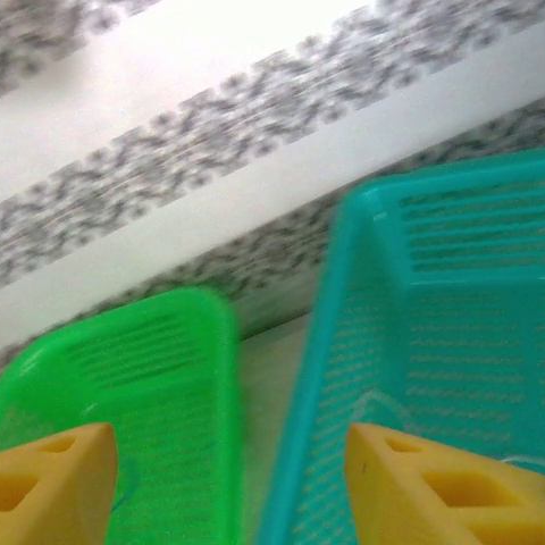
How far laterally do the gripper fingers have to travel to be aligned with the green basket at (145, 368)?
8.5 cm to the left
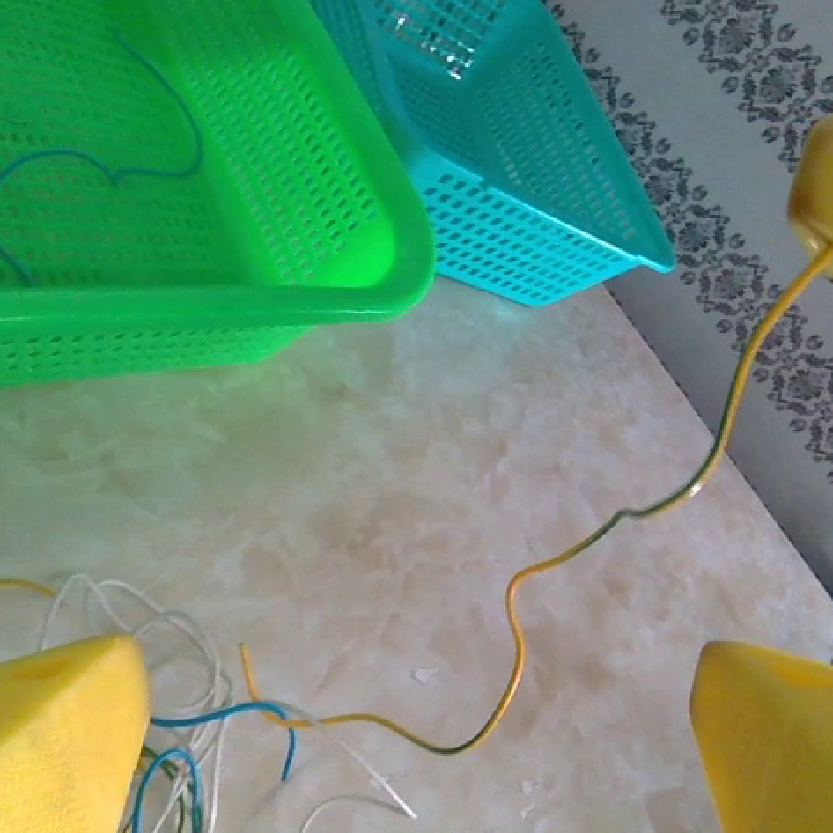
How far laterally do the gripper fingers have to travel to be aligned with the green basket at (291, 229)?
6.9 cm to the left
